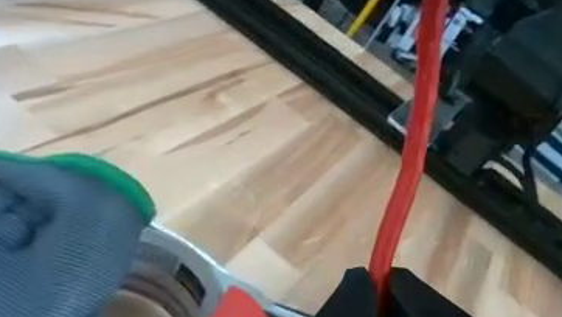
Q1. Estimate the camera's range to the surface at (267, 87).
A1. about 491 millimeters

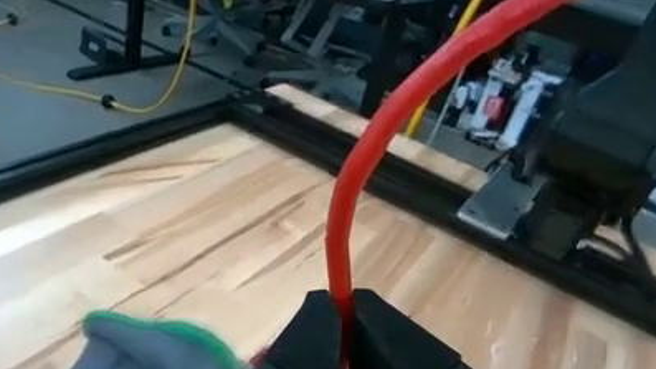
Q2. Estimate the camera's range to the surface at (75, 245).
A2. about 372 millimeters

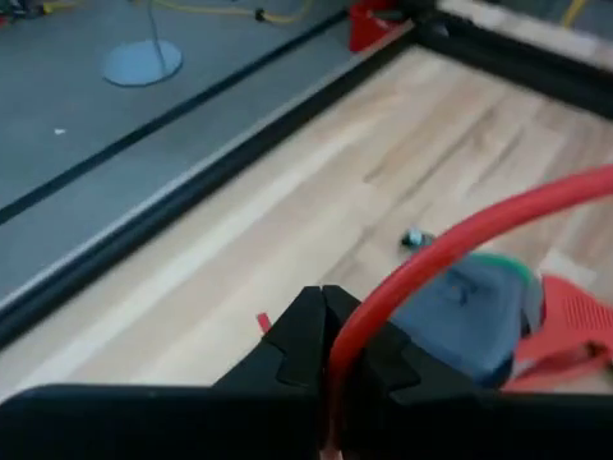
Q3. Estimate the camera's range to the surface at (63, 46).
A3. about 2123 millimeters

